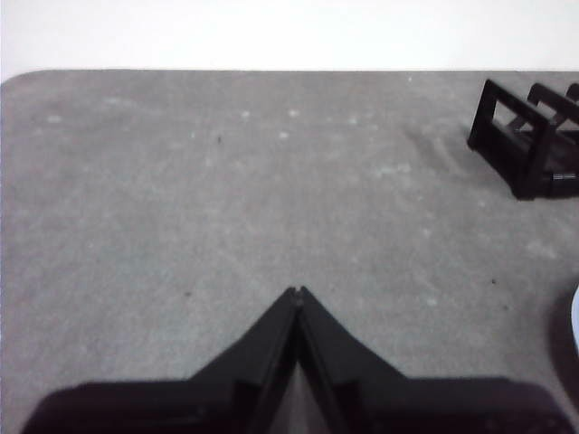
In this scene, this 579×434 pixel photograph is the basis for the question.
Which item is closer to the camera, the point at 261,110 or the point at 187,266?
the point at 187,266

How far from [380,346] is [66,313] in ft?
0.663

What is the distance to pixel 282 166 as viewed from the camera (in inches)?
17.10

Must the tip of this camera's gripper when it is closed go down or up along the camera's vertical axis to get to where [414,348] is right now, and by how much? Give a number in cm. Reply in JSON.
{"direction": "down", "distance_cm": 5.0}

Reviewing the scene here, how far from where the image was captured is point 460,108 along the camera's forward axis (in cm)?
57.8

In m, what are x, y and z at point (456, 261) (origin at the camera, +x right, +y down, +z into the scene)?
(0.123, 0.034, 0.317)

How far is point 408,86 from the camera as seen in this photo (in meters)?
0.656

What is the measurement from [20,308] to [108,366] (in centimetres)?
8.4

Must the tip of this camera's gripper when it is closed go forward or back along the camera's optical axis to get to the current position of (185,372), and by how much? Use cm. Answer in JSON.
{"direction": "forward", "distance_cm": 11.2}

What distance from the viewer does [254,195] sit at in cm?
38.7

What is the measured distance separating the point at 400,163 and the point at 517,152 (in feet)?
0.363

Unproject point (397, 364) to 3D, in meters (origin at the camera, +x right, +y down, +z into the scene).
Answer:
(0.060, 0.087, 0.242)

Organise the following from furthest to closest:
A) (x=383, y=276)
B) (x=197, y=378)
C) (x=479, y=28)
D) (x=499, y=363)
1. (x=479, y=28)
2. (x=383, y=276)
3. (x=499, y=363)
4. (x=197, y=378)

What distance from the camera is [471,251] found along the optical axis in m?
0.327

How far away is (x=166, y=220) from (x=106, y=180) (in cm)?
9.9

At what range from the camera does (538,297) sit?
28.8 centimetres

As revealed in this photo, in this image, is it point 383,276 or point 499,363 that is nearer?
point 499,363

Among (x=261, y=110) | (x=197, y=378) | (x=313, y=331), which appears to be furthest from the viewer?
(x=261, y=110)

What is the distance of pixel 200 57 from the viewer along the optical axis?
69.9 cm

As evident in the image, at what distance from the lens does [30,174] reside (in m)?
0.411

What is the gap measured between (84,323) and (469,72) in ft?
2.313

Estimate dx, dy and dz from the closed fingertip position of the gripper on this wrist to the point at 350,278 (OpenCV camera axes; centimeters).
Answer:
(3.9, 1.5, 17.7)

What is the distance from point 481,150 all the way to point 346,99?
218 millimetres

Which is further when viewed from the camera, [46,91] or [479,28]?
[479,28]

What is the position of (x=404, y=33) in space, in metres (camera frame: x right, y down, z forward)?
(0.184, -0.312, 0.700)

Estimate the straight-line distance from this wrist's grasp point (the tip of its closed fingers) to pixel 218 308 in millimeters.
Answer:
163

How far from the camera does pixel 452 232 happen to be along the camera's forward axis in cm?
34.7
